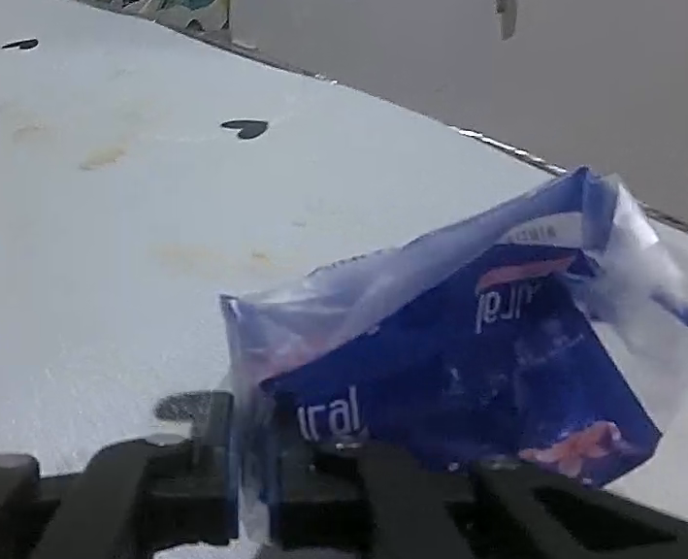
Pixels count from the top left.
By my estimate, the point at (529, 78) is 94 centimeters from the camera.
By my estimate, the point at (323, 147) is 39 centimeters from the camera.
By my estimate, the point at (451, 492) is 9 centimeters from the camera.
By my estimate, the point at (590, 73) is 87 centimeters from the camera.
By my estimate, the point at (301, 490) is 10 centimeters from the camera.
By my estimate, the point at (466, 423) is 13 centimeters from the camera.
